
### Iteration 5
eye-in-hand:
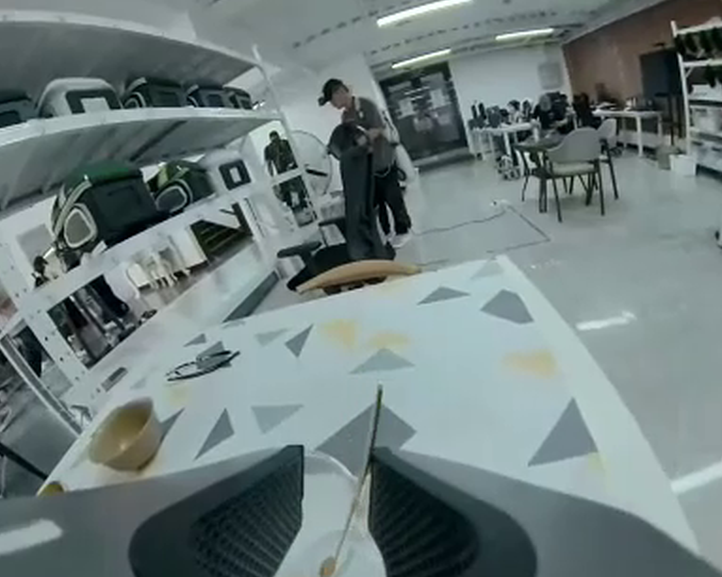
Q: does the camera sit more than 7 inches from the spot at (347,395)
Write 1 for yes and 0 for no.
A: 1
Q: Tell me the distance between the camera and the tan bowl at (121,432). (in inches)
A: 11.6
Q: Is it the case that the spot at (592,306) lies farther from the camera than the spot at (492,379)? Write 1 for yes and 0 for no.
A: 1
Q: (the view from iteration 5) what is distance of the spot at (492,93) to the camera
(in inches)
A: 173.8

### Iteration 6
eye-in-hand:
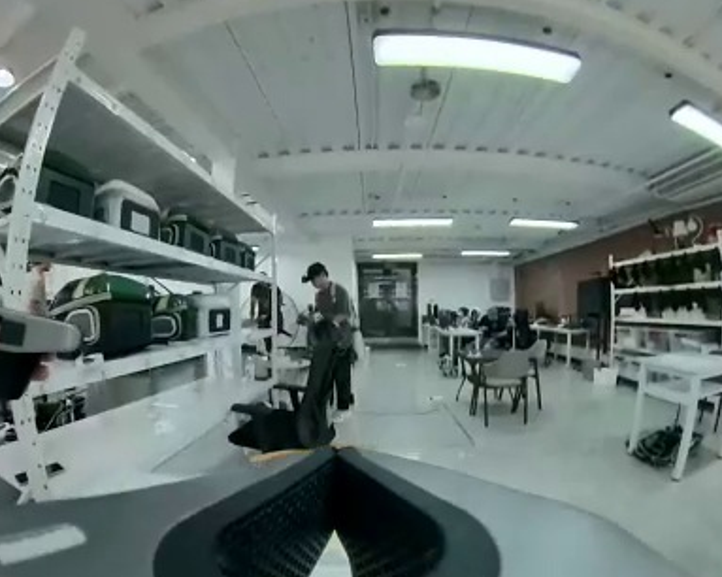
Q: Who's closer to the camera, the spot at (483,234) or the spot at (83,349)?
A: spot at (83,349)
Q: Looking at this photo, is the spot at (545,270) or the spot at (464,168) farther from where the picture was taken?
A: spot at (545,270)
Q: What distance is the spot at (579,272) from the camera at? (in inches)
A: 168.7
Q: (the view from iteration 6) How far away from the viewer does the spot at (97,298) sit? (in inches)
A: 26.6
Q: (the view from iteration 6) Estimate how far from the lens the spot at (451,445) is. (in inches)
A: 83.9
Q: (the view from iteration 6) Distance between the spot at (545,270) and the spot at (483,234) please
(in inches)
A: 54.5
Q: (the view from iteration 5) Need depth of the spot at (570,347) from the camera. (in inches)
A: 10.1
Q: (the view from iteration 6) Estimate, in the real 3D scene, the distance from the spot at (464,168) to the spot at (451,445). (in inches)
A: 110.7
